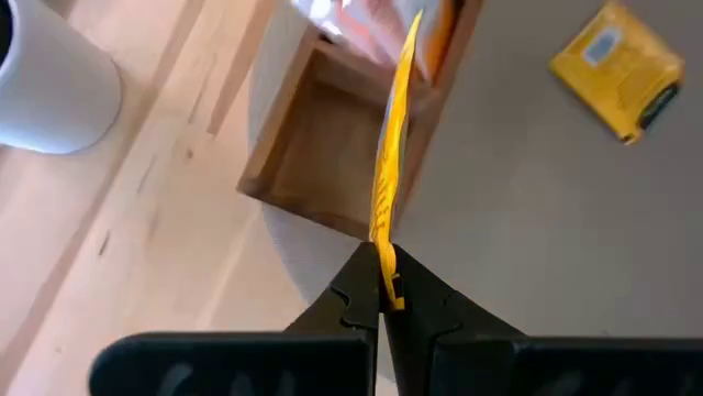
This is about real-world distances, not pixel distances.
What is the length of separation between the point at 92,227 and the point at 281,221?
0.115 meters

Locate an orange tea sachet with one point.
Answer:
[392,155]

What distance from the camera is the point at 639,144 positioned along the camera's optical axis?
242 mm

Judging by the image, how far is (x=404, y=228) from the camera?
227 mm

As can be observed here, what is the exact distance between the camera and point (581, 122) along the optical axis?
0.241 metres

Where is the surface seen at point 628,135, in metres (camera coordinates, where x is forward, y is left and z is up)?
(0.237, -0.185, 0.044)

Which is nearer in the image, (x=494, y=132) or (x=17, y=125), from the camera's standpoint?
(x=17, y=125)

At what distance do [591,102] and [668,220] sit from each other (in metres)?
0.095

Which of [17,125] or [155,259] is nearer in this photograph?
[17,125]

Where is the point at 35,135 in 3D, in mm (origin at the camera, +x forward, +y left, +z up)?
(185, 168, 35)

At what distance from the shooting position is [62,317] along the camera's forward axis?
0.210 metres

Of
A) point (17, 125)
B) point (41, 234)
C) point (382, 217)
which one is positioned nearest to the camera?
point (382, 217)

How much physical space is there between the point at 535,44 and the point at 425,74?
126mm

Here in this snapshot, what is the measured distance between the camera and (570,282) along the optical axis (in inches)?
9.03

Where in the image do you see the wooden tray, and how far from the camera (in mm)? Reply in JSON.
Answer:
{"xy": [320, 149], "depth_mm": 225}

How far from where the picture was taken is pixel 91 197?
21.8 centimetres

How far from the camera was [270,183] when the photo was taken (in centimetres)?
20.7

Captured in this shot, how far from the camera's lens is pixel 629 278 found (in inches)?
9.14

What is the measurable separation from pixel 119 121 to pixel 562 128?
291 millimetres
